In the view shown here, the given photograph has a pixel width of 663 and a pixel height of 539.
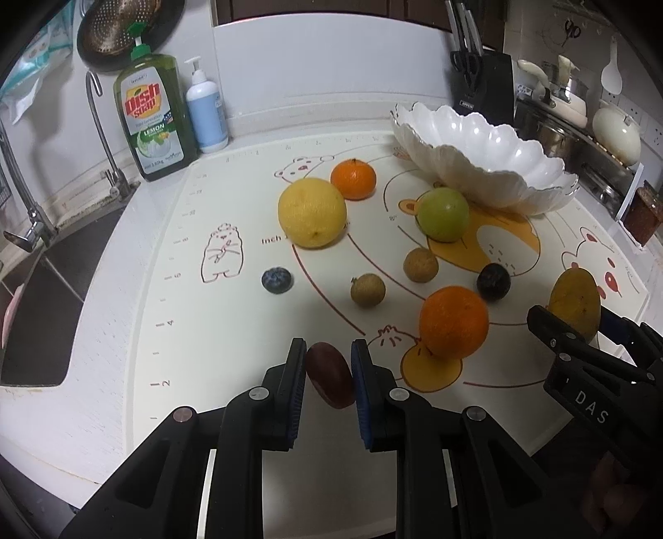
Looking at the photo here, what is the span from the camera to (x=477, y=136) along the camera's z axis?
0.34 meters

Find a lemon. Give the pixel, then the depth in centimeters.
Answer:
(312, 212), 17.5 centimeters

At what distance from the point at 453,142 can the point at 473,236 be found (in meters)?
0.24

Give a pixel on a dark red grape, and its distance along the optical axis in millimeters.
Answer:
(332,379), 106 millimeters

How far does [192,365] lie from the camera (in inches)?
5.84

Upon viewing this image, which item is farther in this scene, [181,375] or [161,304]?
[161,304]

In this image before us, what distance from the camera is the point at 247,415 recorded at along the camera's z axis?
0.07m

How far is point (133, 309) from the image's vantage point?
178mm

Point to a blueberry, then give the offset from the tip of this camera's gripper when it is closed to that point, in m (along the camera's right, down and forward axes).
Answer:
(277,280), offset (-0.036, -0.036, 0.046)

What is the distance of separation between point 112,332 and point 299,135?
1.339ft

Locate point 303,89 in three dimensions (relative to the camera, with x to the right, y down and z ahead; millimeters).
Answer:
(-50, -377, 395)

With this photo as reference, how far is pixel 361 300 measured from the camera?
164mm

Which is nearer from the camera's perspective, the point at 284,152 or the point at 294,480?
the point at 294,480

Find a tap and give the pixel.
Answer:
(40, 224)

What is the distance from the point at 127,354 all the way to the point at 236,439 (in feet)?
0.54

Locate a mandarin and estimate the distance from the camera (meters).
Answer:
[353,179], 0.235 meters

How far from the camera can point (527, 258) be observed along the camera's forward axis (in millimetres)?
201

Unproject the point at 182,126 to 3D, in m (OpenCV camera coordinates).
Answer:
(-0.235, -0.250, 0.305)

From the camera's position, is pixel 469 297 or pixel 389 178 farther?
pixel 389 178

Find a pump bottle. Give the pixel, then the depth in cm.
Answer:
(206, 114), 32.3 cm

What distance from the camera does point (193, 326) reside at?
168mm

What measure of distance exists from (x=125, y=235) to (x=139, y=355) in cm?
19.1

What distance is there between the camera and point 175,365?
0.484 ft
